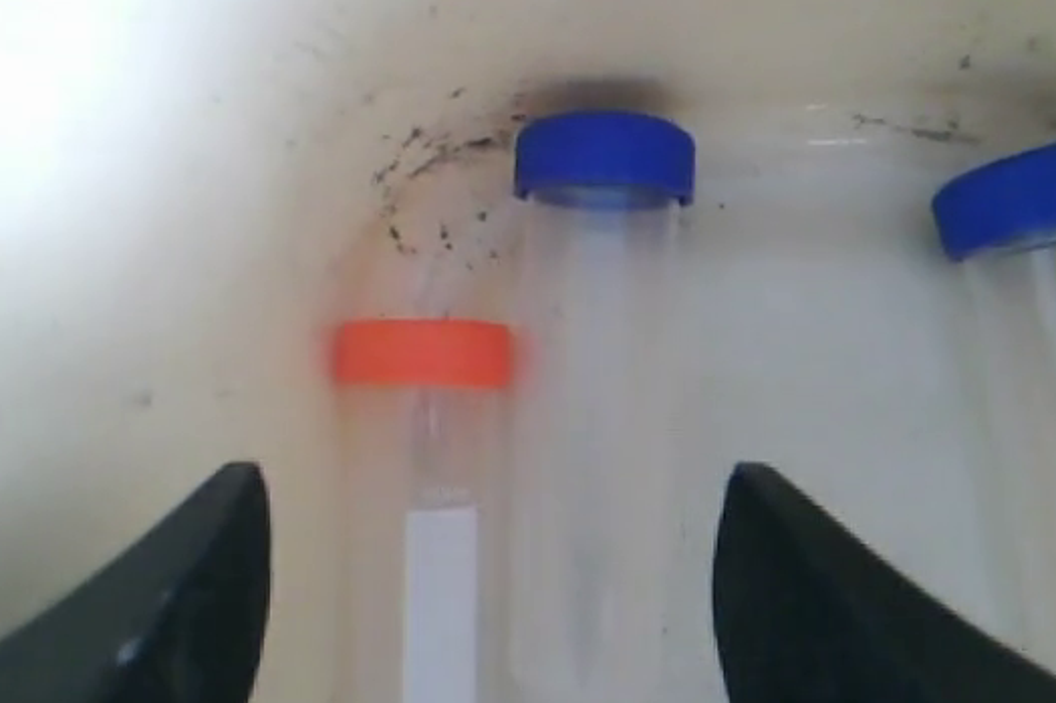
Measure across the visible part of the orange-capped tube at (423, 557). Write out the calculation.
Physical span ≈ 3.3 cm
Opposite edges: (347, 557), (504, 557)
Apparent span = 504 - 347 = 157 px
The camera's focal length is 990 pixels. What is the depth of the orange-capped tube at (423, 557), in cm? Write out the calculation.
Depth = focal length × physical span / apparent span = 990 × 3.3 / 157 = 20.8 cm
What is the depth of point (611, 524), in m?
0.20
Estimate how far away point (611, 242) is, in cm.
20.3
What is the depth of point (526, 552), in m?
0.20
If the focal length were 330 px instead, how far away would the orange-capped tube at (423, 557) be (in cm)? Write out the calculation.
Depth = focal length × physical span / apparent span = 330 × 3.3 / 157 = 6.9 cm
